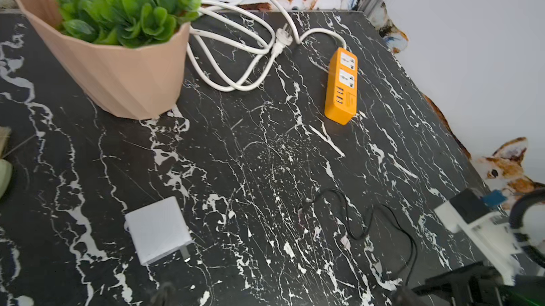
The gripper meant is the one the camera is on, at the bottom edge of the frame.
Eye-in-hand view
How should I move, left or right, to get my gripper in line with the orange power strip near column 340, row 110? Right.
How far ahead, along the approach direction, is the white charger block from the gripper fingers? 11.8 cm.
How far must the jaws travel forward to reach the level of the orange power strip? 33.9 cm.
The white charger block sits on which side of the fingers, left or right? Left.
